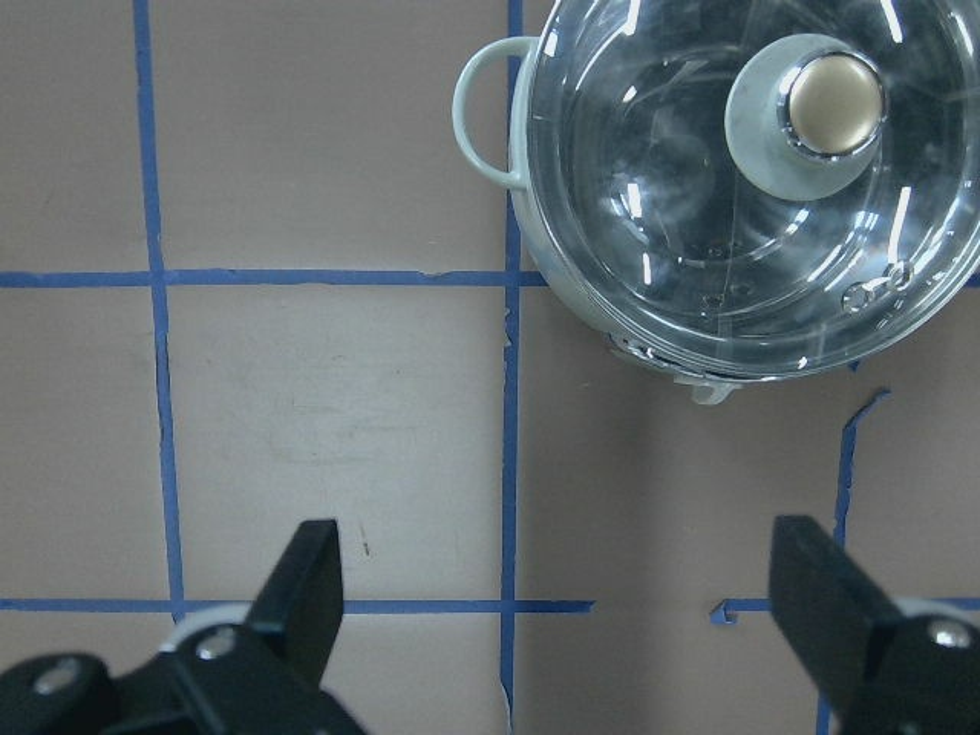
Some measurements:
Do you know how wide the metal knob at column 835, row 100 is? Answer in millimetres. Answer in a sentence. To fit around the metal knob at column 835, row 100, the fingers should spread 38 millimetres.
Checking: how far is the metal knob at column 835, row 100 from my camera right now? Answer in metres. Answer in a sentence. The range from the camera to the metal knob at column 835, row 100 is 0.275 metres.
